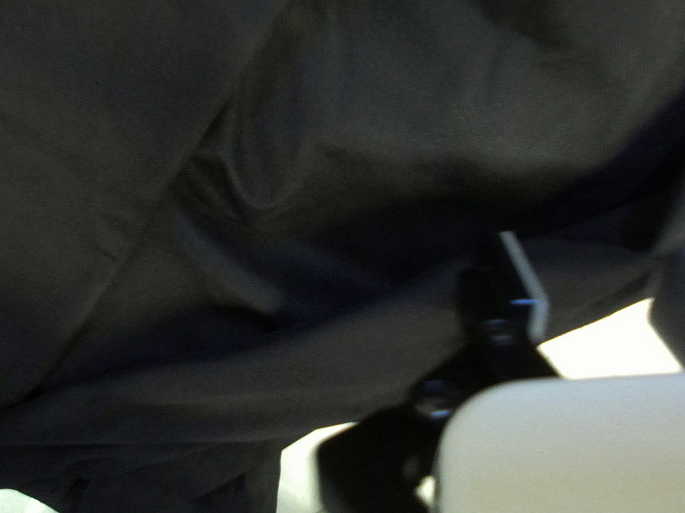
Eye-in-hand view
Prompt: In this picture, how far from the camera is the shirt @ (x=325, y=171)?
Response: 15.8 cm.

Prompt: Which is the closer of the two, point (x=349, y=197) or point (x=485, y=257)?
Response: Point (x=485, y=257).

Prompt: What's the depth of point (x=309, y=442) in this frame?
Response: 26.5 cm.

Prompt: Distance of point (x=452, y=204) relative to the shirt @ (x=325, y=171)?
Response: 4.3 cm.

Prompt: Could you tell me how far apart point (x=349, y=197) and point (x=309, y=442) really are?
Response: 15.1 cm.

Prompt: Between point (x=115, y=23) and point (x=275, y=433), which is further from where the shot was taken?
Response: Point (x=275, y=433).

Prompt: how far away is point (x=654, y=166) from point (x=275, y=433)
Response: 17.4 cm.

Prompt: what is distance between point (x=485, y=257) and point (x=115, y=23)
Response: 11.8 cm.

